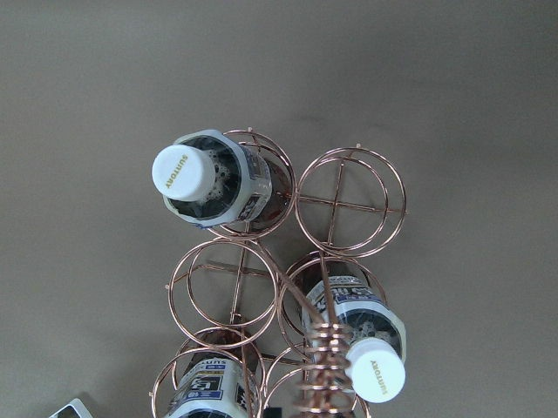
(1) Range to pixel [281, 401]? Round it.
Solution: About 43cm.
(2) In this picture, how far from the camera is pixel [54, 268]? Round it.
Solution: About 45cm from the camera.
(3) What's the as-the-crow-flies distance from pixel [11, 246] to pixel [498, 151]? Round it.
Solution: I get 53cm.
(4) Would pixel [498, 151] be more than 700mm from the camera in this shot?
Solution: nope
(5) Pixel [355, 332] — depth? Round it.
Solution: Roughly 24cm from the viewpoint.
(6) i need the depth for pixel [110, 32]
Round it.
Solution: I'd estimate 44cm.
